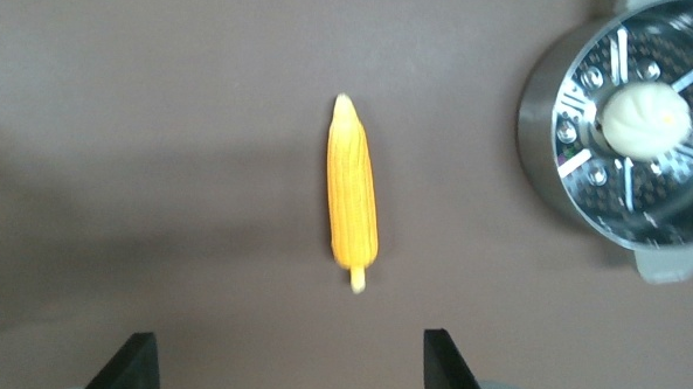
So is the corn left of the fingers, or right of them?

right

how far till the fingertips are even with the corn

11.7 in

in my own camera frame should I move up or down so I'm pointing straight at the corn

up

